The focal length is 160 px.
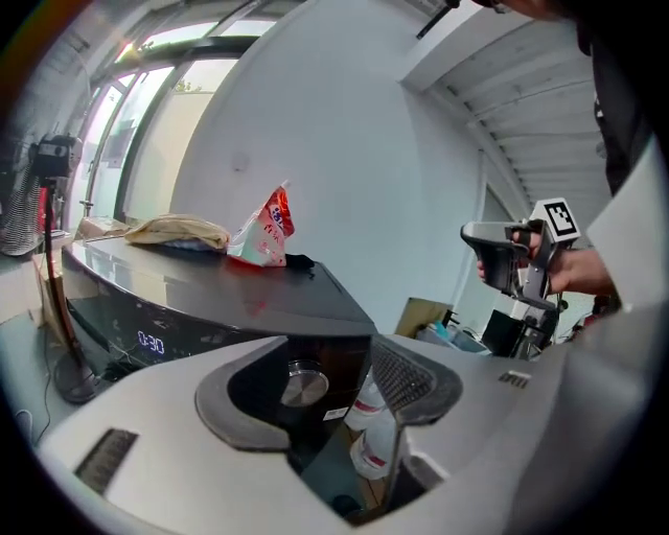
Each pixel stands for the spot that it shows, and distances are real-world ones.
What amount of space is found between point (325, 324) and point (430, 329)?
1273 mm

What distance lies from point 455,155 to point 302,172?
1.34m

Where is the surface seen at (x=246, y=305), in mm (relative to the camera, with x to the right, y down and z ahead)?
(-106, 53, 177)

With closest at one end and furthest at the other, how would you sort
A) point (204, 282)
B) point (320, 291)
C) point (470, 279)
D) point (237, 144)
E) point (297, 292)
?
1. point (204, 282)
2. point (297, 292)
3. point (320, 291)
4. point (237, 144)
5. point (470, 279)

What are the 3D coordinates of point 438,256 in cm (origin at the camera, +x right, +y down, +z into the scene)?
(86.7, -5.3, 114.1)

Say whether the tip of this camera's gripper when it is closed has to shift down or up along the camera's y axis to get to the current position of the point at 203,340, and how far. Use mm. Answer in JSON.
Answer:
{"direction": "down", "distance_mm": 26}

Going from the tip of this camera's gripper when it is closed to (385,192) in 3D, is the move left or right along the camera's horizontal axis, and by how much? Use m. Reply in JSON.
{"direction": "right", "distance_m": 0.330}

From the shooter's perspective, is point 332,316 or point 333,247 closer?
point 332,316

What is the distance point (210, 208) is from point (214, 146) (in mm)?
361

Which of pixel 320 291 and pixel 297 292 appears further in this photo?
pixel 320 291

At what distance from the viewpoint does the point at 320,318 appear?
7.98 inches

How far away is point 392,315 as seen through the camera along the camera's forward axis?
1133 millimetres

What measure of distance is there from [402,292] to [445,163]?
1.12 m

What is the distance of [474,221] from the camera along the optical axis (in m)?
1.20

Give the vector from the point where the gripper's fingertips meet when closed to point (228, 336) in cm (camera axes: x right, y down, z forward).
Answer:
(-11.2, 2.1, 2.3)

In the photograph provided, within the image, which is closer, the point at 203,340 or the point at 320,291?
the point at 203,340

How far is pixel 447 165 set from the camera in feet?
3.30

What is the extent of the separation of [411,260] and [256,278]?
3.527 ft

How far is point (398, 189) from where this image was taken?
944 mm

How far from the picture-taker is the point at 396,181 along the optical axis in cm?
92.9

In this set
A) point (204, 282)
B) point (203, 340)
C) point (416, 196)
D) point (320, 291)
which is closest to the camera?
point (203, 340)

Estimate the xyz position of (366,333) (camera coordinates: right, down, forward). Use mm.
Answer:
(44, 91, 190)

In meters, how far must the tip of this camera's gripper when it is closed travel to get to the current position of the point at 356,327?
0.10

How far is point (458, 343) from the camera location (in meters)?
1.12

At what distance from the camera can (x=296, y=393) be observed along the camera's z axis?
145 mm

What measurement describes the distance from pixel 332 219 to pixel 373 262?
1.253 ft

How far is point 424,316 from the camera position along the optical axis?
118.2cm
